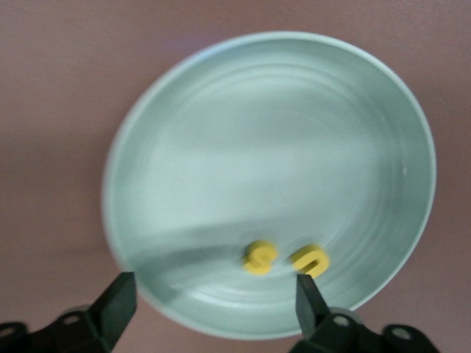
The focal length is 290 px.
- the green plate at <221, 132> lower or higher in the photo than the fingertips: higher
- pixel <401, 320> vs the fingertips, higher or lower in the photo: lower
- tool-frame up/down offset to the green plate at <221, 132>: 9cm up
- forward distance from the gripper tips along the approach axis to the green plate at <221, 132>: 2cm
